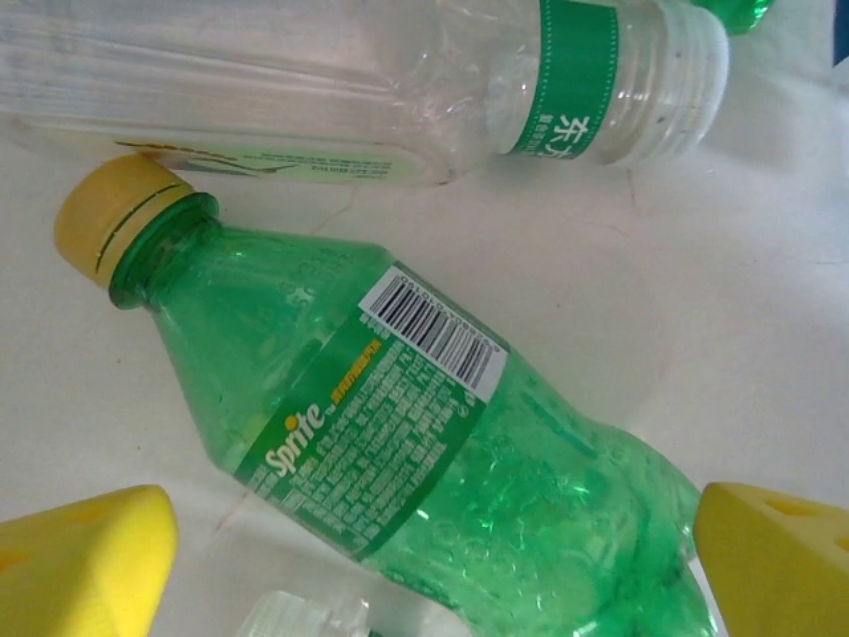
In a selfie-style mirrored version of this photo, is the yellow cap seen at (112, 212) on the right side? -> yes
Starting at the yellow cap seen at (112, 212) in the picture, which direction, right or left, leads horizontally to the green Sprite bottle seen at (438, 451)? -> right
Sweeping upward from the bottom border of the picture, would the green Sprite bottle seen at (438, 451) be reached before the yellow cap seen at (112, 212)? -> yes
